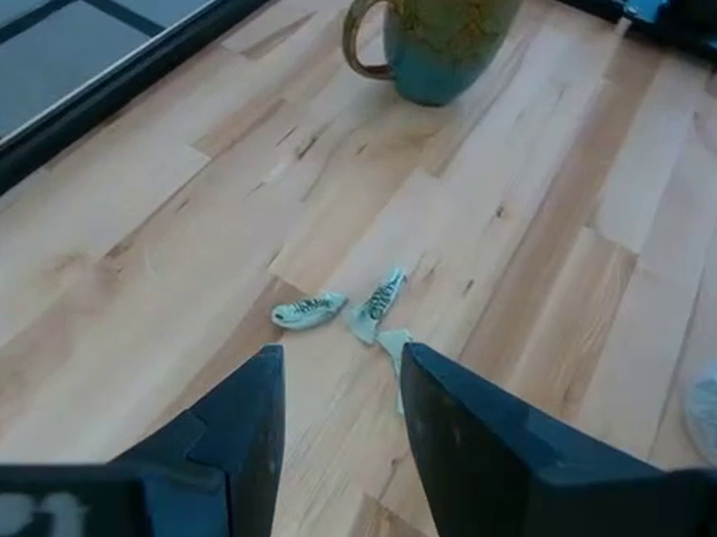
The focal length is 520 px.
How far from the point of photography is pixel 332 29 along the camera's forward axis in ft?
1.672

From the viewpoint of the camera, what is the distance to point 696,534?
0.041 m

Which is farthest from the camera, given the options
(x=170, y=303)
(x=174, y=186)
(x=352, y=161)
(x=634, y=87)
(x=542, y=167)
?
(x=634, y=87)

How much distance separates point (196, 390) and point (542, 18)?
523 millimetres

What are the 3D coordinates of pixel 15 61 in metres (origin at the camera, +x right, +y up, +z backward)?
(-1.224, 0.741, -1.731)

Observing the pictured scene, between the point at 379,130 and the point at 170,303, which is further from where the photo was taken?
the point at 379,130

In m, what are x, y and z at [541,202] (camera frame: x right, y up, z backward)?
(0.141, 0.051, -0.423)

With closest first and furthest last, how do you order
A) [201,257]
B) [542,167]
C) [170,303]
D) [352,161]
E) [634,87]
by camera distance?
1. [170,303]
2. [201,257]
3. [352,161]
4. [542,167]
5. [634,87]

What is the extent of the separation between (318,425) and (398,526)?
68 millimetres

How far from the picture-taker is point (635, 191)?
446mm

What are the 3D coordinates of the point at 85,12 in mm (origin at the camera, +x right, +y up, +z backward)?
(-1071, 1011, -1941)

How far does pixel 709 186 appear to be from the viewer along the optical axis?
464 millimetres

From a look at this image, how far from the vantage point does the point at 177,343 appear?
308mm

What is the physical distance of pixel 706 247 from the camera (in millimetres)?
424

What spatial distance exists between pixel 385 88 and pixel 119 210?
0.255 metres

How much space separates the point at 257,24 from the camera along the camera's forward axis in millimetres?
498

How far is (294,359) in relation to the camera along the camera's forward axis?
0.316m

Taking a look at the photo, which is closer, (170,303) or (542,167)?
(170,303)

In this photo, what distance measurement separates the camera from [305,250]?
361 millimetres

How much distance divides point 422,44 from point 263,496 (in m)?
0.388

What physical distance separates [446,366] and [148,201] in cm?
32.3

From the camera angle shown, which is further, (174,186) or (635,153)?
(635,153)

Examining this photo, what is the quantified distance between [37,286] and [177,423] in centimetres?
30.5
